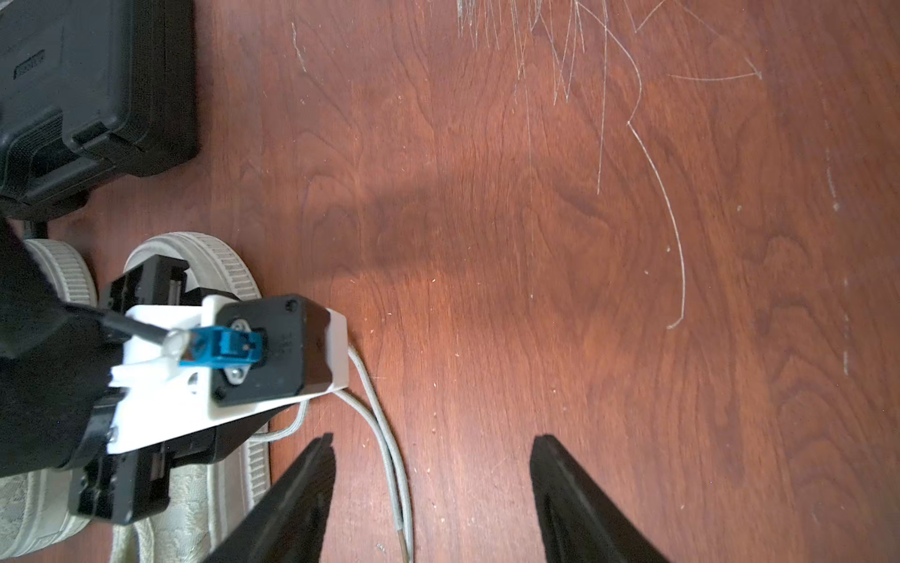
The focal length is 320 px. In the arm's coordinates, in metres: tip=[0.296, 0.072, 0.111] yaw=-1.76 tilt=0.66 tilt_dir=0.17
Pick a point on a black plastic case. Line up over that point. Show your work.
Black plastic case: pixel (98, 98)
Spot straight below the gripper: (481, 391)
Error right in the picture ≈ -0.279 m
Error up in the picture ≈ 0.195 m
Picture right, in the arm's axes = (cos(yaw), sin(yaw)) = (cos(-1.76), sin(-1.76)) = (-0.188, -0.982)
Picture up, in the arm's axes = (-sin(yaw), cos(yaw)) = (0.982, -0.188)
Move = error right * picture right + error up * picture up = -0.279 * (-0.188, -0.982) + 0.195 * (0.982, -0.188) = (0.244, 0.237) m
New position = tip + move = (0.296, 0.072) + (0.244, 0.237) = (0.540, 0.309) m
Distance to move = sqrt(0.244^2 + 0.237^2) = 0.340 m
Lined up already (within 0.02 m)? 0.340 >= 0.02, so no
